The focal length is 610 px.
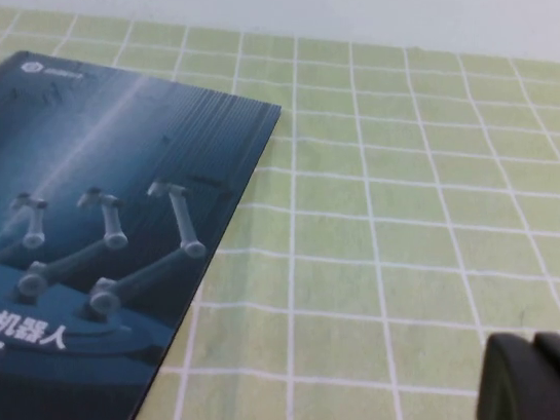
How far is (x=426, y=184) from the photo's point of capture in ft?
1.342

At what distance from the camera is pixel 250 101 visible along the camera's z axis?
461mm

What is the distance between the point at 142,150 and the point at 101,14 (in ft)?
0.724

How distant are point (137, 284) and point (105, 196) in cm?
7.2

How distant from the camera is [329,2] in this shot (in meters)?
0.543

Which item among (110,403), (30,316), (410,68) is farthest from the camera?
(410,68)

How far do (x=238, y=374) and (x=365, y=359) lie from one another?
0.061 meters

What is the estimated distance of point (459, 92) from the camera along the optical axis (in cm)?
51.2

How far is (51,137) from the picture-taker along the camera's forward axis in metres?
0.394

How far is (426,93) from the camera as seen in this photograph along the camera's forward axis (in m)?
0.506

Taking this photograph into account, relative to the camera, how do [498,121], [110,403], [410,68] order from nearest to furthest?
[110,403] → [498,121] → [410,68]

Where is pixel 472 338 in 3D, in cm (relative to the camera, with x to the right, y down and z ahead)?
(9.6, 6.4, 31.1)

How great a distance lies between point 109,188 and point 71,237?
0.150 ft

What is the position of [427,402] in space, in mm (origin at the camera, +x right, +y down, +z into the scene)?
(67, 87, 279)

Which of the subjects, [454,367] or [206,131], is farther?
[206,131]

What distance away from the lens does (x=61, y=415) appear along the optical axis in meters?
0.251

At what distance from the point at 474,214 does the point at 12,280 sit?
0.268 m

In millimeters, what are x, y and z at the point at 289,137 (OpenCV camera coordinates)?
(7, -52, 435)

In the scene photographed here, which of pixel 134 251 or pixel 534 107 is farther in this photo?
pixel 534 107

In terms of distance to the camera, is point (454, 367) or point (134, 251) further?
point (134, 251)

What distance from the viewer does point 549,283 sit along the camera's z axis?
0.347 meters

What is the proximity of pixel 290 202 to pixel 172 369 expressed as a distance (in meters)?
0.138

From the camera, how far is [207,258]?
0.329 meters
